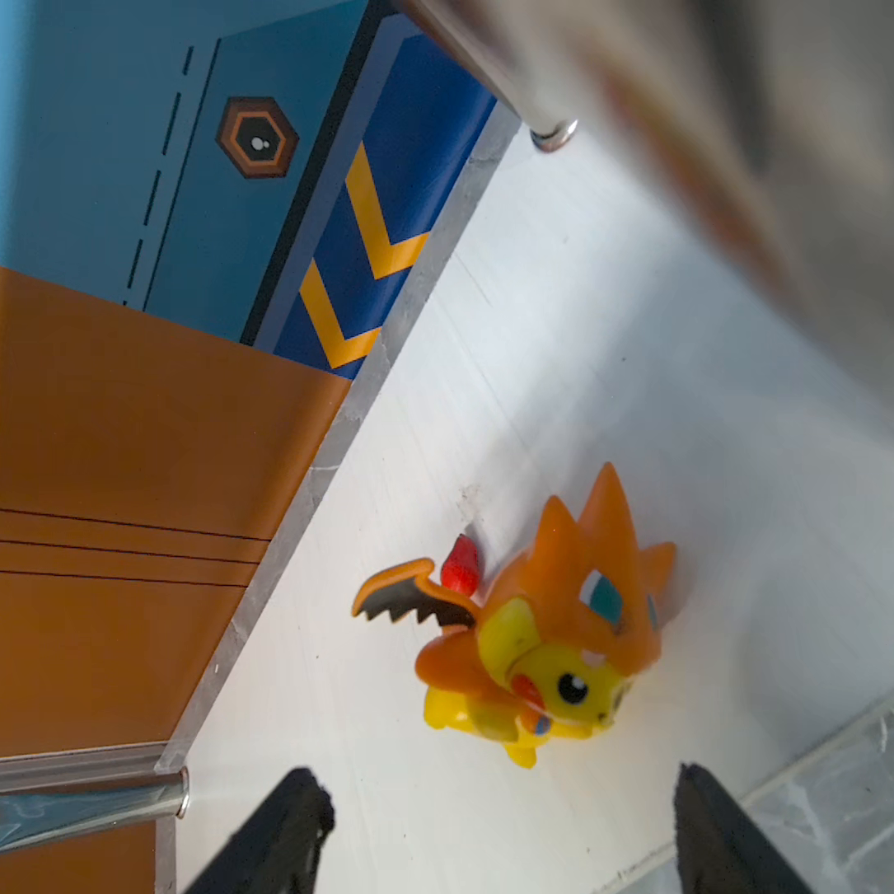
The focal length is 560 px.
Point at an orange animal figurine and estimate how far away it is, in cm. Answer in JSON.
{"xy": [532, 664], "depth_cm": 10.8}
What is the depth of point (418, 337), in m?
0.239
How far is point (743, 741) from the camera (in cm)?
11.2
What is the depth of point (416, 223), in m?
0.417
